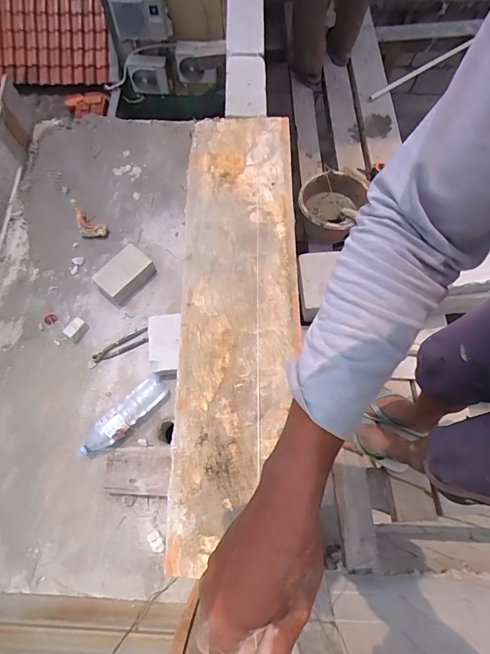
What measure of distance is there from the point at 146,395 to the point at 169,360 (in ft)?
0.45

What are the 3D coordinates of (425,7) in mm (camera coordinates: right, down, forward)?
(1014, -1793, 2151)

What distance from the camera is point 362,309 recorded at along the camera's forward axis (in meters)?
0.29

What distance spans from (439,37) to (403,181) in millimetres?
2438

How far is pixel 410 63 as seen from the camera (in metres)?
2.07

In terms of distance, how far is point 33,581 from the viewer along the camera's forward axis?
111.7 cm

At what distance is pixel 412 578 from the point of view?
1175mm

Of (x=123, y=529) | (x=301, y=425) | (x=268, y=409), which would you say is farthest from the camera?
(x=123, y=529)

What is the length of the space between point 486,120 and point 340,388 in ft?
0.62

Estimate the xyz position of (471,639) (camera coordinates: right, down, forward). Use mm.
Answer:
(448, 620, 760)

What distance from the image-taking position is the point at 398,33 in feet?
6.75

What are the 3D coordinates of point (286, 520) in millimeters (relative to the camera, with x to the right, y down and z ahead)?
(28, 131, 257)

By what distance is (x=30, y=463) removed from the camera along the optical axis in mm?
1210

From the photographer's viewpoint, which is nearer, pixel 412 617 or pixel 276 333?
pixel 276 333

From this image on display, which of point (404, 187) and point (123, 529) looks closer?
point (404, 187)

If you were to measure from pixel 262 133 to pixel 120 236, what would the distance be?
0.98 metres

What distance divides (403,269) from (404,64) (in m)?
2.34

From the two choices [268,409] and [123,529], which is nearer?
[268,409]

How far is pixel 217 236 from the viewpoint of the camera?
59.7 centimetres

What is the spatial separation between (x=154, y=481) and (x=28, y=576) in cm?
44.4

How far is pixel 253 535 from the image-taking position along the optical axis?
0.26m

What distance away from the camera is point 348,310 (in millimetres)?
291

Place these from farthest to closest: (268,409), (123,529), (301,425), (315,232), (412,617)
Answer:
1. (315,232)
2. (123,529)
3. (412,617)
4. (268,409)
5. (301,425)
